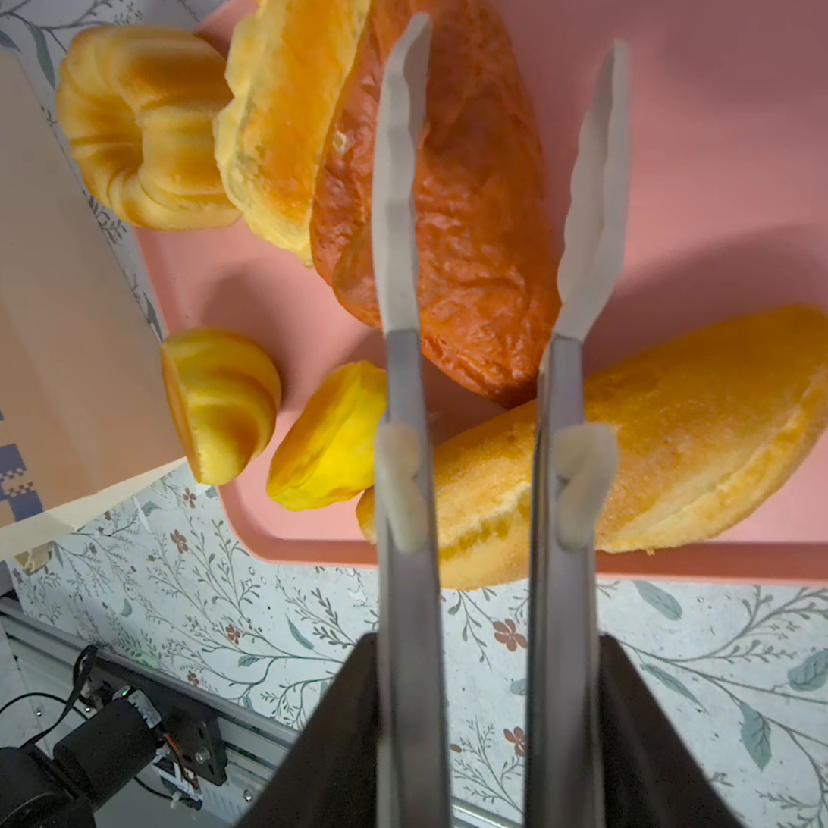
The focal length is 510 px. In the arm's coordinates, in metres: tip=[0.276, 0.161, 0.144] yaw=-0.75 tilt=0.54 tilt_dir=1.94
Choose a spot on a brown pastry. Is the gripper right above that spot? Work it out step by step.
Brown pastry: at (452, 191)
Going straight down, the gripper lands at: (485, 664)
Gap right in the picture ≈ -0.048 m
Gap up in the picture ≈ 0.085 m
Picture right, in the arm's axes = (cos(yaw), sin(yaw)) = (cos(-0.75), sin(-0.75)) = (0.732, -0.682)
Picture up, in the arm's axes = (-sin(yaw), cos(yaw)) = (0.682, 0.732)
Move = gap right × picture right + gap up × picture up = -0.048 × (0.732, -0.682) + 0.085 × (0.682, 0.732) = (0.023, 0.095) m
Goal = tip + move = (0.276, 0.161) + (0.023, 0.095) = (0.299, 0.256) m
Length of the move = √(0.023² + 0.095²) = 0.098 m
Lined up (within 0.02 m)? 0.098 ≥ 0.02, so no
